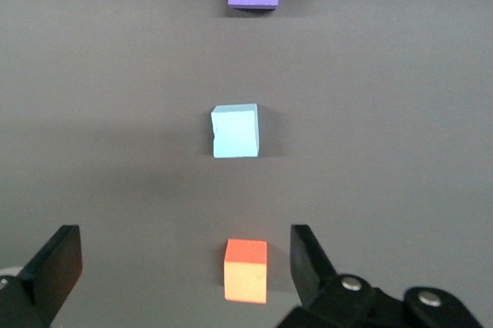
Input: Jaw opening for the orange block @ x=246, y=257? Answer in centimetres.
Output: Approx. 6.1 cm
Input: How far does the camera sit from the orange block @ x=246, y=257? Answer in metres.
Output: Approx. 0.528 m
